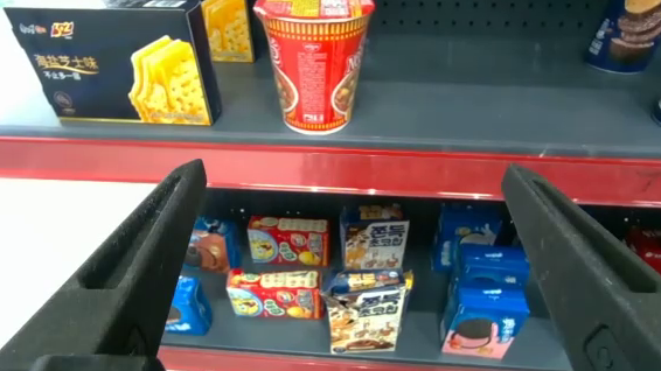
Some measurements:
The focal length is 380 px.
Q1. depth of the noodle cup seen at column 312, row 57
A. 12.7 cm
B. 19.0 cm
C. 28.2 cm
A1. C

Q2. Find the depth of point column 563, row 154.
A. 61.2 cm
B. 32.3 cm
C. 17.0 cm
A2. B

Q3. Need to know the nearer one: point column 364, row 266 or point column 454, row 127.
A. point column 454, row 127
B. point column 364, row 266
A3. A

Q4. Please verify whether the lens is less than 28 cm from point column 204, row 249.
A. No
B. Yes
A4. A

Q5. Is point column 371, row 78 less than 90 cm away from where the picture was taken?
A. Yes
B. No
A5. A

